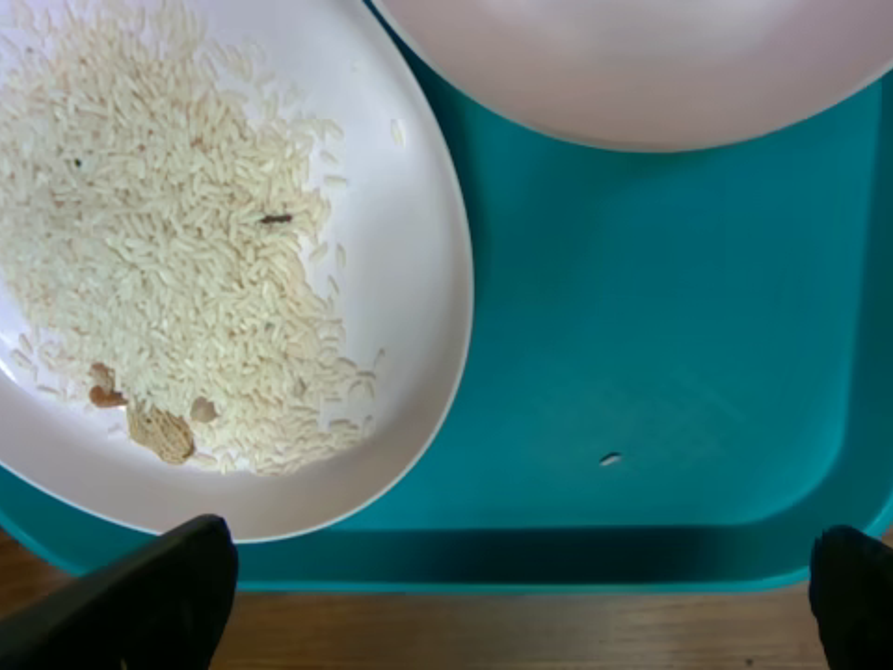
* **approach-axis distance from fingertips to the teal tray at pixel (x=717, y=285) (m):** 0.083
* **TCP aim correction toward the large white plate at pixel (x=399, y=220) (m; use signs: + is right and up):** -0.033, +0.029
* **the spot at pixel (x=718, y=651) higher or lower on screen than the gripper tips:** lower
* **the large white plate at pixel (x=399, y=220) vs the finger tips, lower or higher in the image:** higher
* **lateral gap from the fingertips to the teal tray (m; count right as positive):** +0.052
